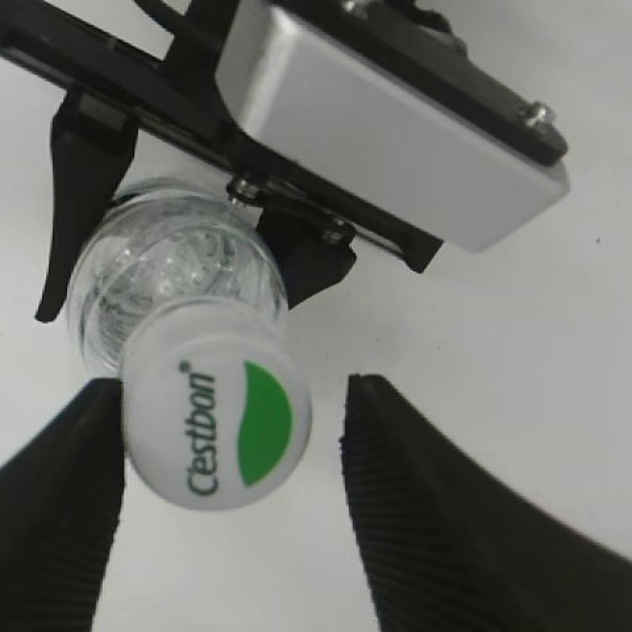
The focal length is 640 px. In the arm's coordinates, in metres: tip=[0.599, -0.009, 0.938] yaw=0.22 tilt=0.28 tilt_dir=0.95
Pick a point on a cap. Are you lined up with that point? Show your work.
Cap: pixel (215, 402)
Where the gripper would land: (239, 426)
Error right in the image ≈ -0.007 m
Error up in the image ≈ 0.013 m
Image right, in the arm's axes = (cos(yaw), sin(yaw)) = (cos(0.22), sin(0.22)) = (0.976, 0.218)
Image up, in the arm's axes = (-sin(yaw), cos(yaw)) = (-0.218, 0.976)
Move = error right × image right + error up × image up = -0.007 × (0.976, 0.218) + 0.013 × (-0.218, 0.976) = (-0.010, 0.011) m
Target = tip + move = (0.599, -0.009) + (-0.010, 0.011) = (0.589, 0.002) m
Length of the move = √((-0.010)² + 0.011²) = 0.015 m
Lined up (within 0.02 m)? 0.015 < 0.02, so yes
